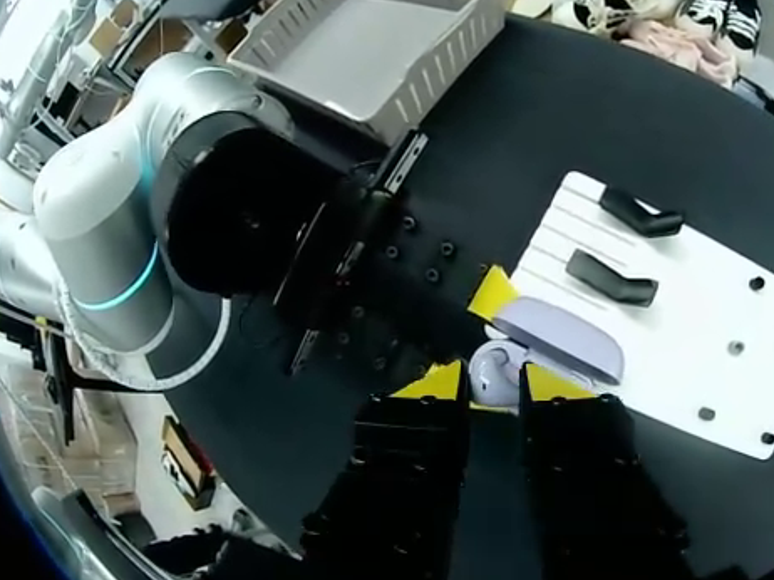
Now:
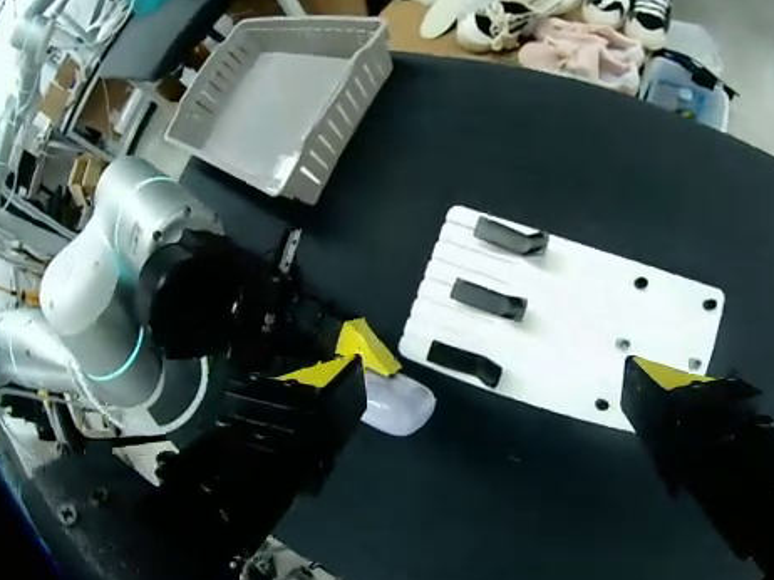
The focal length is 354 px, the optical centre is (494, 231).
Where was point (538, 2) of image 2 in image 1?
[637, 2]
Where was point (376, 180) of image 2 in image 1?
[479, 132]
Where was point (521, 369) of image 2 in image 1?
[634, 363]
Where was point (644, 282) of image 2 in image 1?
[760, 283]
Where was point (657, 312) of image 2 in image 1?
[769, 317]
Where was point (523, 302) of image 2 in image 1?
[654, 285]
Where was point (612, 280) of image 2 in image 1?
[729, 277]
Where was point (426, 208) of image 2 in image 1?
[535, 171]
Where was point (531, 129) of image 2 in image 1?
[654, 110]
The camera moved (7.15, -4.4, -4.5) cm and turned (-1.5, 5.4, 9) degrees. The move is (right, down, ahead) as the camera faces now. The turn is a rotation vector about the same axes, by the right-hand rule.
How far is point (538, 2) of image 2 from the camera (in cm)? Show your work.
Match in image 1: (637, 2)
Lens distortion: too large to triangulate
Estimated depth ~ 66.1 cm
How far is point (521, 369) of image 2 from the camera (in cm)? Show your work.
Match in image 1: (634, 363)
Lens distortion: too large to triangulate
Estimated depth ~ 30.8 cm
